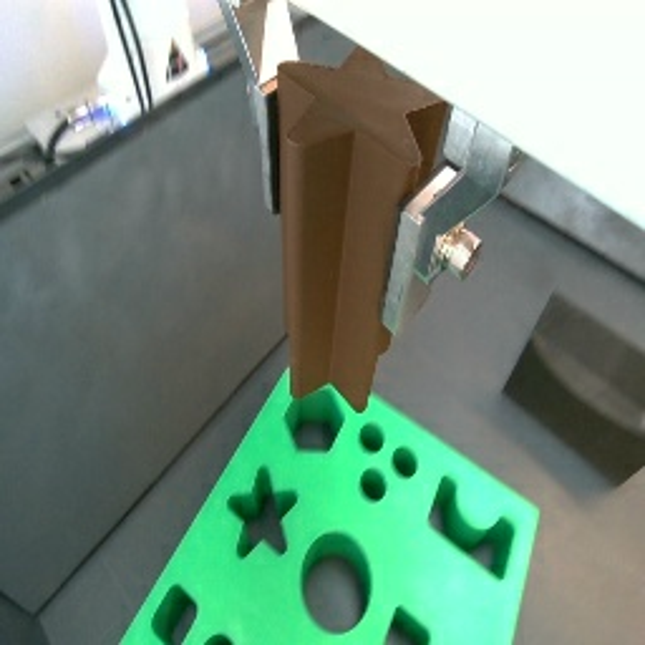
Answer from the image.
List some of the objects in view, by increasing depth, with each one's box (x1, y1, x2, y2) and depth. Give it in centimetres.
green shape sorter board: [123, 373, 539, 645]; 30.0 cm
dark brown block: [504, 295, 645, 484]; 42.3 cm

